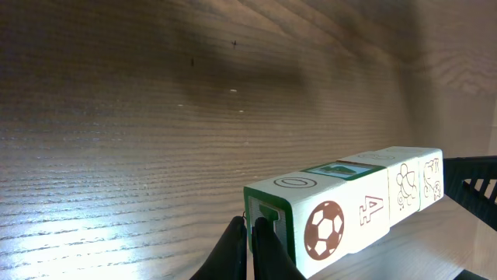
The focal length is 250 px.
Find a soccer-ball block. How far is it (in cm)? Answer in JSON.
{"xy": [326, 225], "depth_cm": 9.0}
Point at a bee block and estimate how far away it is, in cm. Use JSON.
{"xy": [404, 187], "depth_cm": 12.0}
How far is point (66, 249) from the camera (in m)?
0.146
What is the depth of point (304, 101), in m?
0.245
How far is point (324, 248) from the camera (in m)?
0.090
